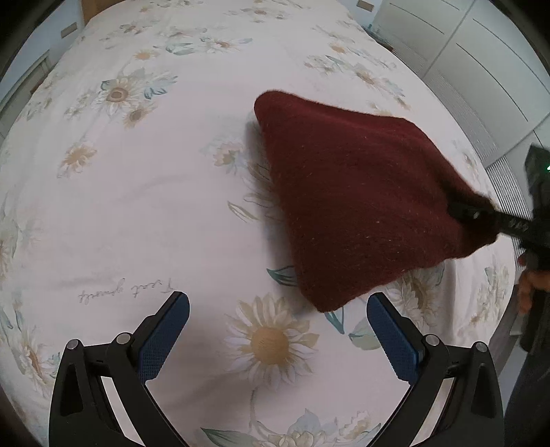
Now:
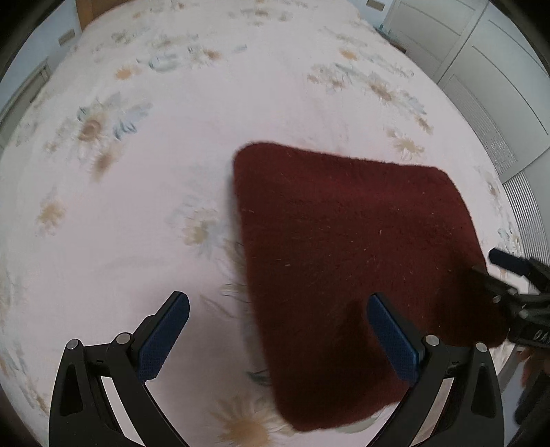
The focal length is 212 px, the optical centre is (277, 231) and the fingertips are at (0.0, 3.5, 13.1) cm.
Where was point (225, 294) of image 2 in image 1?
[248, 201]
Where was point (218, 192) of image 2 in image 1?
[241, 132]
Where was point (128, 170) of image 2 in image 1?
[162, 118]
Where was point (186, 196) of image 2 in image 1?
[215, 134]
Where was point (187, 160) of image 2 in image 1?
[215, 111]
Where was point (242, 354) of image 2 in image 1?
[264, 253]
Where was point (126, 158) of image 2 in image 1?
[159, 110]
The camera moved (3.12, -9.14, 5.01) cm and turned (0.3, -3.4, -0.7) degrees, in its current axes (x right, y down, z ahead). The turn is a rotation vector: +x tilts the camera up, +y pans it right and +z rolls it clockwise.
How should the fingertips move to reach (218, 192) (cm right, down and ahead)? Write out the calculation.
In image 1: (241, 132)
Lens distortion: too large to triangulate
Depth ≈ 21.3 cm
Right of the camera ≈ -6.2 cm
Down from the camera ≈ -4.0 cm
From the fingertips = (right, down, depth) - fingertips = (-6.2, -4.0, 21.3) - (0.0, 3.5, 13.1) = (-6.2, -7.5, 8.2) cm
Between the fingers? no
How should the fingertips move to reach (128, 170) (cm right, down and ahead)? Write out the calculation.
In image 1: (162, 118)
Lens distortion: too large to triangulate
Depth ≈ 20.8 cm
Right of the camera ≈ -18.5 cm
Down from the camera ≈ -7.6 cm
From the fingertips = (right, down, depth) - fingertips = (-18.5, -7.6, 20.8) - (0.0, 3.5, 13.1) = (-18.5, -11.1, 7.7) cm
Between the fingers? no
